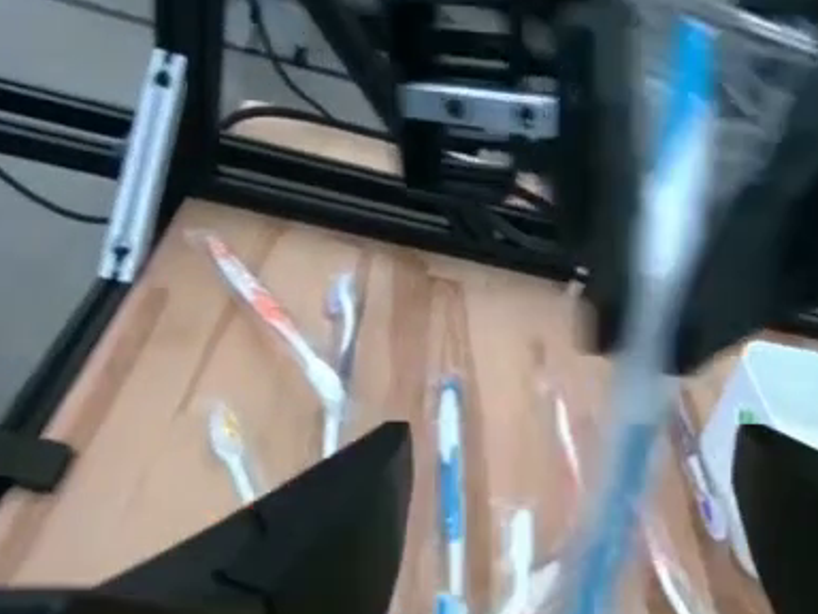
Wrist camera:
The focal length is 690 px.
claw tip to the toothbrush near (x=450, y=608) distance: 245 millimeters
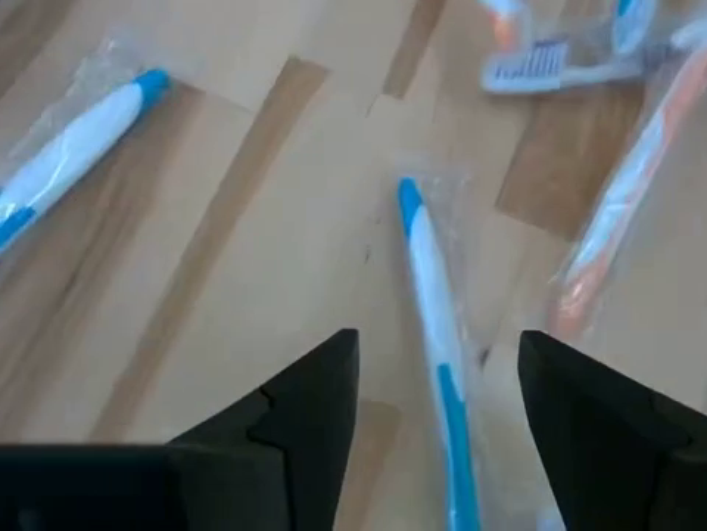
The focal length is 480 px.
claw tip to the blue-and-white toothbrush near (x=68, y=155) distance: 127 millimeters
